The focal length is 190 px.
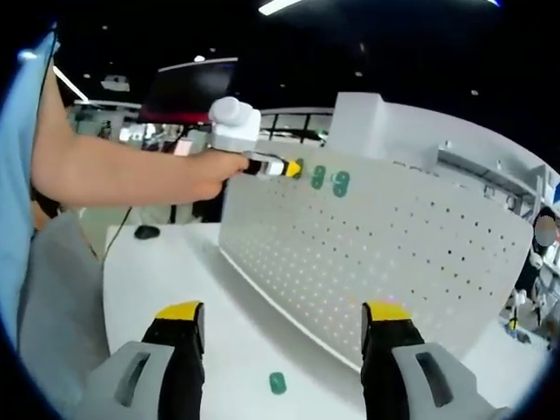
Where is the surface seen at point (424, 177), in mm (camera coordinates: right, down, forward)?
(204, -47, 215)

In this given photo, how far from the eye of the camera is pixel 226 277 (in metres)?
0.489

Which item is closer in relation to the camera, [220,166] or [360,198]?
[220,166]

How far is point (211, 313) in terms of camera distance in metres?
0.347

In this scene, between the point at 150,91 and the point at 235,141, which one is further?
the point at 150,91

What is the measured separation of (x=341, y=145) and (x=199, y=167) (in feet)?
9.108

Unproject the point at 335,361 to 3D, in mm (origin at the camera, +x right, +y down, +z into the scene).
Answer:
(110, 300, 283)

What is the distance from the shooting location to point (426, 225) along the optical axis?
212mm

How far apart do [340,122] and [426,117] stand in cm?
136.0

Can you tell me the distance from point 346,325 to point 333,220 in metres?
0.199

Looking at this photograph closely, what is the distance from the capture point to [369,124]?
2.332 m

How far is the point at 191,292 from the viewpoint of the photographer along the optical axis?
1.276ft

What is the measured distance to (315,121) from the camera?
378.4cm

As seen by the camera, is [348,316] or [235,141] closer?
[235,141]

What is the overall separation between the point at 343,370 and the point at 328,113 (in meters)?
4.037

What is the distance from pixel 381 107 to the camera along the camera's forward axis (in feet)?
7.492

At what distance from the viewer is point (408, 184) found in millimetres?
233
